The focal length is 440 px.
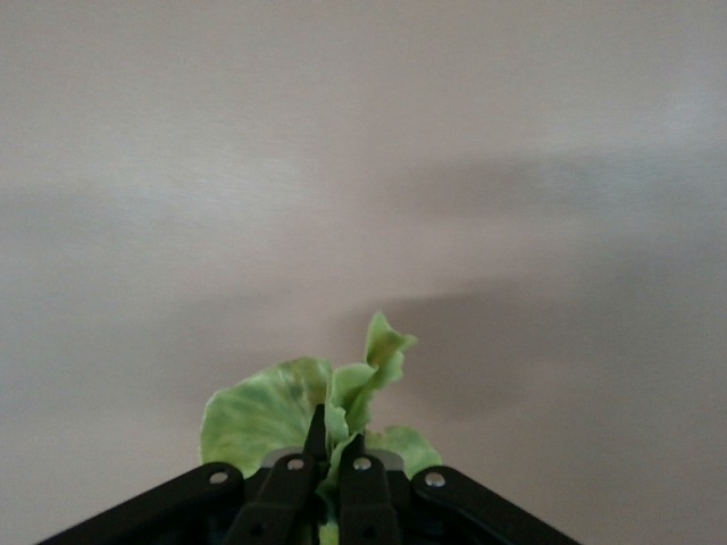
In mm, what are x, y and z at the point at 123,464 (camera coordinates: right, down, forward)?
(-170, 131, 304)

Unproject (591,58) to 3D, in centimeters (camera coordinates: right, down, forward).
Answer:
(12.5, -12.2, 24.4)

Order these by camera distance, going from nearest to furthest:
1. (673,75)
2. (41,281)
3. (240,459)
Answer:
(240,459) → (673,75) → (41,281)

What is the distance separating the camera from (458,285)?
271 mm

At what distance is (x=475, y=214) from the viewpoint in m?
0.262

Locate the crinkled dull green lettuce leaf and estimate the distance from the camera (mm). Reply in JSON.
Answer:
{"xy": [267, 414], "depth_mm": 157}

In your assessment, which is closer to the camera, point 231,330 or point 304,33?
point 304,33

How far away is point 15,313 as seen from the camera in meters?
0.286

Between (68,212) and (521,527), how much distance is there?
0.297 meters

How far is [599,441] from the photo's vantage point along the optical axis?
11.30 inches

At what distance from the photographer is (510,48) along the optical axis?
0.802 feet

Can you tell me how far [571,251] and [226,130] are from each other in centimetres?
21.8

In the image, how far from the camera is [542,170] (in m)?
0.256

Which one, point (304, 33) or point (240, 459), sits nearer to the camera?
point (240, 459)

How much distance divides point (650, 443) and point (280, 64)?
1.088 ft

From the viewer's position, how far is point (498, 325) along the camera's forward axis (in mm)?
275

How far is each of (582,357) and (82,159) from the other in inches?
13.08

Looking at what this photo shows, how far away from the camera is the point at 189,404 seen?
293 millimetres
